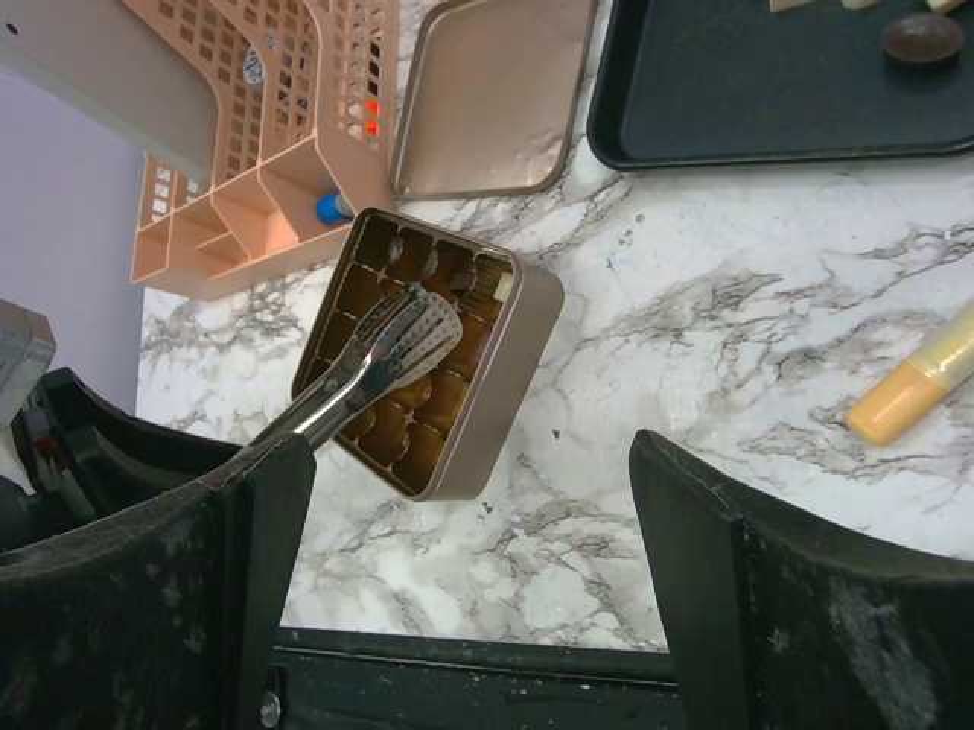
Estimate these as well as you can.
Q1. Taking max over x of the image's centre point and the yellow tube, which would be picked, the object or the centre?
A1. the object

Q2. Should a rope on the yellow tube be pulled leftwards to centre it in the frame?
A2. yes

